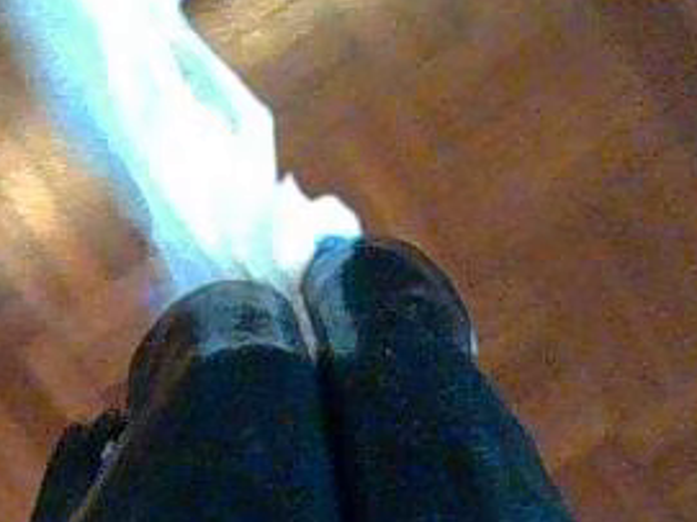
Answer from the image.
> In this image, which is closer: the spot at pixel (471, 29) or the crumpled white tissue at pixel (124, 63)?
The crumpled white tissue at pixel (124, 63) is the nearer one.
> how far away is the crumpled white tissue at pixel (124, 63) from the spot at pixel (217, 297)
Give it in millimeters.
The distance is about 41 mm.
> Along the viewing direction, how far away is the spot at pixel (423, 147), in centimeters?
The depth is 65 cm.
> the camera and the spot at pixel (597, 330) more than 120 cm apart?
no
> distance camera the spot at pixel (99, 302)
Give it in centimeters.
About 63 cm.
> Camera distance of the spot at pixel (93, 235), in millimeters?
Looks like 626 mm.
